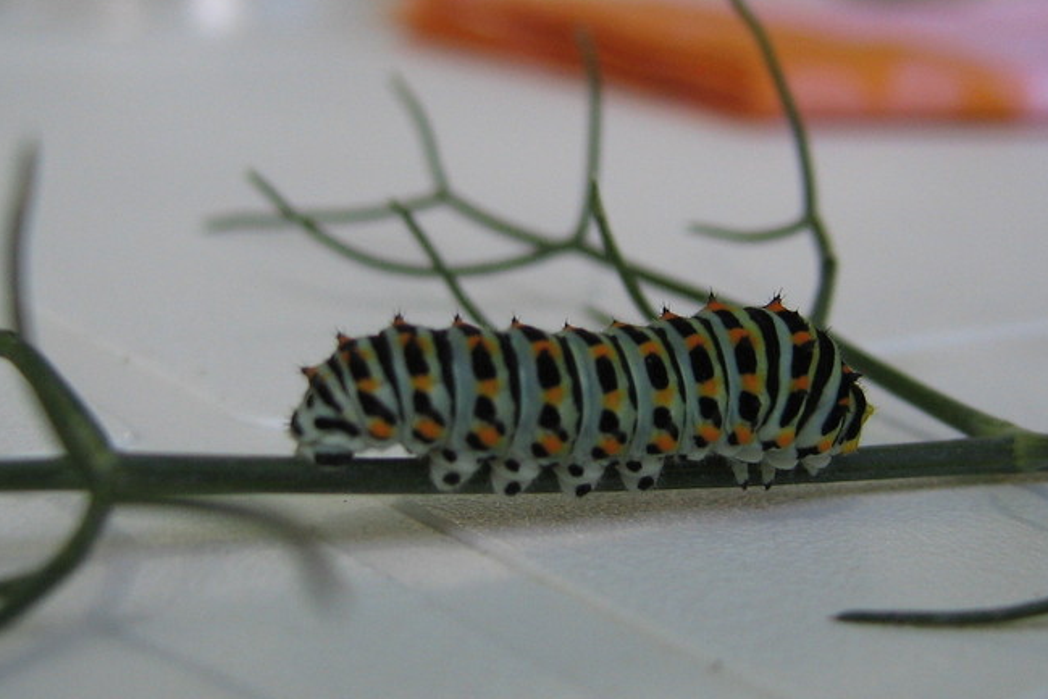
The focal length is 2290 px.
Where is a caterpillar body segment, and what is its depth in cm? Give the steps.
Pixel: (586, 399)
Edges: (296, 409), (863, 389)
Size in the image = sqrt((863 - 296)^2 + (409 - 389)^2) = 567 px
Physical size ≈ 3.1 cm
Depth = focal length * physical size / size in the image = 2290 * 3.1 / 567 = 12.5 cm
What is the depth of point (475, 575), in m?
0.124
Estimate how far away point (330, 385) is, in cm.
12.2
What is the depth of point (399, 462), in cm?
12.2
